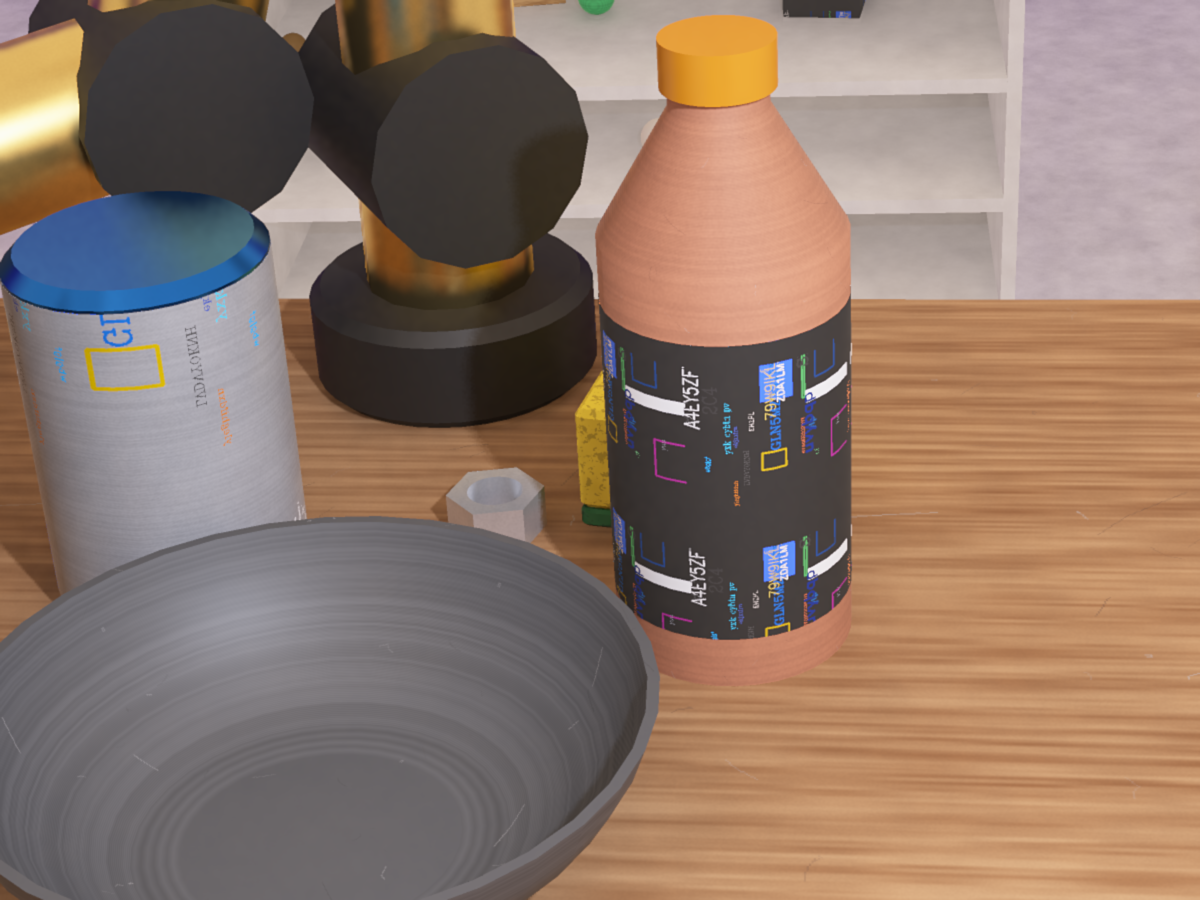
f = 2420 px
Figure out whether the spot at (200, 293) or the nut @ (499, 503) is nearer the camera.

spot at (200, 293)

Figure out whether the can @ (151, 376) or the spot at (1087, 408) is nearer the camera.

can @ (151, 376)

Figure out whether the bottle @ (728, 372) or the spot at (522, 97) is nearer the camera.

bottle @ (728, 372)

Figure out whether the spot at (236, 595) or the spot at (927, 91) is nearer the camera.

spot at (236, 595)

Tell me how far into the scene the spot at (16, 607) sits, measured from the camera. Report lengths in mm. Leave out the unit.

707

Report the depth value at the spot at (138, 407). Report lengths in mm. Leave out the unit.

646

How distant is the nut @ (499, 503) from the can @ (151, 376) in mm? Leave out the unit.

134

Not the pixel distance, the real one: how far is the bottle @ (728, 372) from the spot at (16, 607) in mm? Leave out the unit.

235

